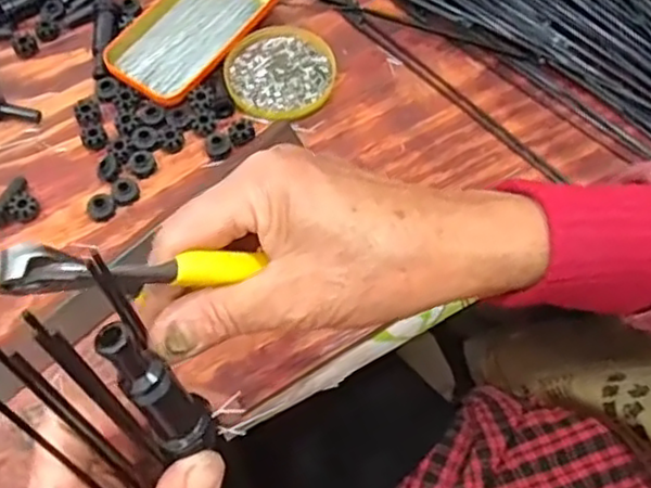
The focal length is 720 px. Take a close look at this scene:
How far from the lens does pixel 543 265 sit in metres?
0.260

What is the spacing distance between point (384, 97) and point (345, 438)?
0.311 metres

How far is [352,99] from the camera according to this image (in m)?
0.549

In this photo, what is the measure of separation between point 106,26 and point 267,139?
0.173 metres

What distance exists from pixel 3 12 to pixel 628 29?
1.630ft

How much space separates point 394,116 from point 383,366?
9.24 inches

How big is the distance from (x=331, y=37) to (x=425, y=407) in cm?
32.6

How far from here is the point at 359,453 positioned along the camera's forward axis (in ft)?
2.173

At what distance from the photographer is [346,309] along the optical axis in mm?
262

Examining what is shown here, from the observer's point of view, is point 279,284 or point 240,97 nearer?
point 279,284

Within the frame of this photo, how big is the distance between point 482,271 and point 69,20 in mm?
456

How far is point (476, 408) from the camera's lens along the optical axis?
1.924ft

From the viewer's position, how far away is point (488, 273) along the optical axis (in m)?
0.260

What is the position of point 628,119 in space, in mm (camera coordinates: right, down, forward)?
(222, -92, 545)

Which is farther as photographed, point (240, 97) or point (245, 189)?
point (240, 97)

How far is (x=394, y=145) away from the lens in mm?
527

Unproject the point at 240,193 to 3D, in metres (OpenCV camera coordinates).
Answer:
(-0.031, -0.018, 0.262)

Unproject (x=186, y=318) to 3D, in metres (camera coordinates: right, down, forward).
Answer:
(-0.052, 0.028, 0.269)

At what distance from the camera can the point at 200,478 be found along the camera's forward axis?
279 mm

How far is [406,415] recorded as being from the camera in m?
0.651

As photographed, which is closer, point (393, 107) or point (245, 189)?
point (245, 189)

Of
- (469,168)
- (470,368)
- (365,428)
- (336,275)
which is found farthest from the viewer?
(470,368)

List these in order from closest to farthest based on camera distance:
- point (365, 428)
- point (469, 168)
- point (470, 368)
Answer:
point (469, 168) < point (365, 428) < point (470, 368)
